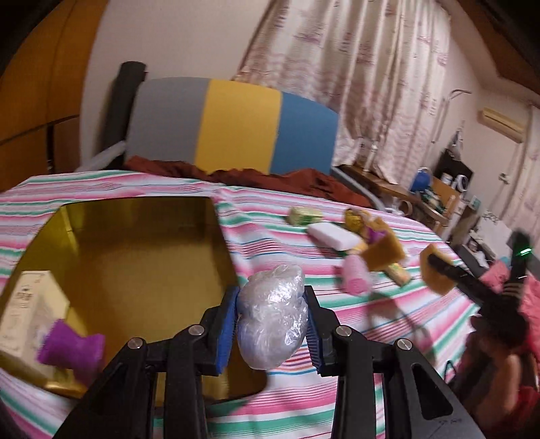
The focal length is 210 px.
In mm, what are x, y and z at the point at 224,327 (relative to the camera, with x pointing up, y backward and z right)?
(-39, -82, -19)

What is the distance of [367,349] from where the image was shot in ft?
0.204

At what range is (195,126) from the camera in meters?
0.843

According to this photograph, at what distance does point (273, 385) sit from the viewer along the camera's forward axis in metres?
0.151

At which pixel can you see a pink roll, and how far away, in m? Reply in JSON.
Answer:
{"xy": [354, 279], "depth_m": 0.269}

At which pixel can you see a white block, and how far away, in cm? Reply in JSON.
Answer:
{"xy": [332, 235], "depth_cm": 35.3}

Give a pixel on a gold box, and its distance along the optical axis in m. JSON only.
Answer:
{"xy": [142, 270], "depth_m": 0.227}

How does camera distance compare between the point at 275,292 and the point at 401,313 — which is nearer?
the point at 275,292

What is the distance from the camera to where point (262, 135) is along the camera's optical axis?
94.5 cm

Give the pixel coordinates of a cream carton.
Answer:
(27, 314)

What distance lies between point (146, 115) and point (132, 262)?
35.69 inches

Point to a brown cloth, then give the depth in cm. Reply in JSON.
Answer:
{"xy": [270, 179], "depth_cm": 57.1}

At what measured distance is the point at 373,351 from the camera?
64mm

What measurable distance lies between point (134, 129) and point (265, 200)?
831 mm

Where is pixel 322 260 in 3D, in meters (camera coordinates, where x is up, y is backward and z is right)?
(-0.041, -0.339, 0.091)

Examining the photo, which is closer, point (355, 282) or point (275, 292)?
point (275, 292)

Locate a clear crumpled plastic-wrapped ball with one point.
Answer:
(272, 314)

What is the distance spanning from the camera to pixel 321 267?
1.048 feet

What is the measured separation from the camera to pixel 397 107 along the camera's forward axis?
1.024 meters

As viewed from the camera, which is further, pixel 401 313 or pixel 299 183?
pixel 299 183

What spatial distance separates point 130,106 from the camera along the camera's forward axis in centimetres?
75.0

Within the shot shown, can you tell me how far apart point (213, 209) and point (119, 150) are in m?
0.836

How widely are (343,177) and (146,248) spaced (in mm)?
1032
